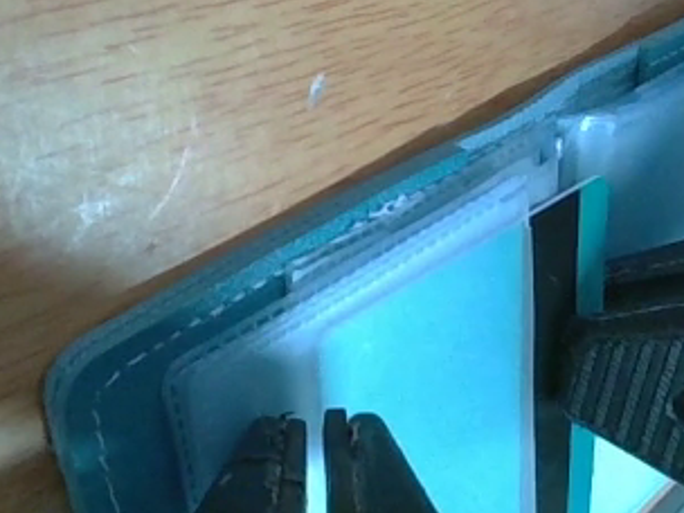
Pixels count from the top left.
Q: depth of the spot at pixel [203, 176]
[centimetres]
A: 8.6 centimetres.
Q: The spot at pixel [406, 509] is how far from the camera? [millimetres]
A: 74 millimetres.
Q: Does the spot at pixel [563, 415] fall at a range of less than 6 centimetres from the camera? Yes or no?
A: No.
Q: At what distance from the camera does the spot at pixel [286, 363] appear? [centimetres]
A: 9.7 centimetres.
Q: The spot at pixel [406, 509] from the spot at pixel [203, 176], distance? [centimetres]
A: 3.6 centimetres.
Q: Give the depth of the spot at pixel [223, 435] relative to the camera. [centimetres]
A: 9.4 centimetres.
